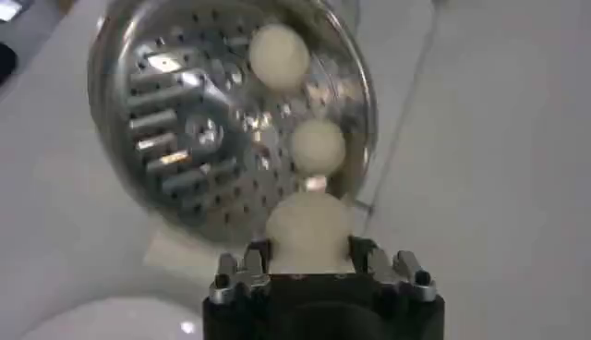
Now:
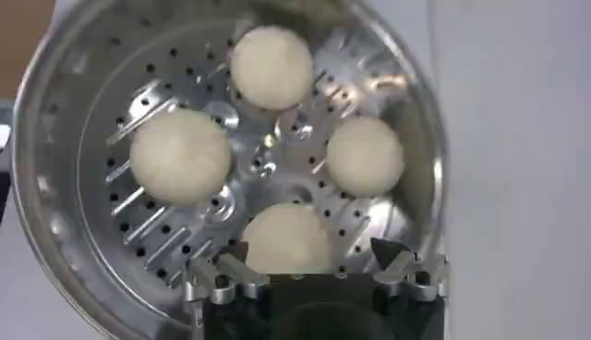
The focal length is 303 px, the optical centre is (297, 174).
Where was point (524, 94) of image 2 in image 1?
[448, 158]
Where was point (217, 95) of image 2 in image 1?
[233, 58]
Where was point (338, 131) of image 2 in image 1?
[309, 123]
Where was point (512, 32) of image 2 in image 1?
[459, 112]
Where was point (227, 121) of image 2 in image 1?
[233, 78]
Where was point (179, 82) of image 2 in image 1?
[211, 37]
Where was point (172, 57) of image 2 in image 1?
[213, 18]
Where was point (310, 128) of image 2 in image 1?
[289, 111]
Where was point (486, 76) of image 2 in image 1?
[432, 136]
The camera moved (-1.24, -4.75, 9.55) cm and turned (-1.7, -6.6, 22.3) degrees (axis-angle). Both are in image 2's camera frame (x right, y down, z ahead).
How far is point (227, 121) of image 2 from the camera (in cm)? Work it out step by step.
Match in image 1: (233, 78)
Lens distortion: small
Corrected for the turn = (233, 78) rotated by (1.7, 6.6, -22.3) degrees = (235, 95)
Disparity in y = 95 - 121 = -26 px
Pixels from centre = 95 - 174 = -79 px
Depth = (focal length * move down - pixels from centre * move ahead) / disparity = (303 * (-4.75) - (-79) * 9.55) / (-26) = (-1439.25 - (-754.45)) / (-26) = -684.8 / (-26) = 26.3 cm
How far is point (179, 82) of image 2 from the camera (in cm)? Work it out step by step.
Match in image 1: (211, 37)
Lens distortion: small
Corrected for the turn = (211, 37) rotated by (1.7, 6.6, -22.3) degrees = (200, 67)
Disparity in x = 200 - 179 = 21 px
Pixels from centre = 200 - 297 = -97 px
Depth = (focal length * move right - pixels from centre * move ahead) / disparity = (303 * (-1.24) - (-97) * 9.55) / 21 = (-375.72 - (-926.35)) / 21 = 550.63 / 21 = 26.2 cm
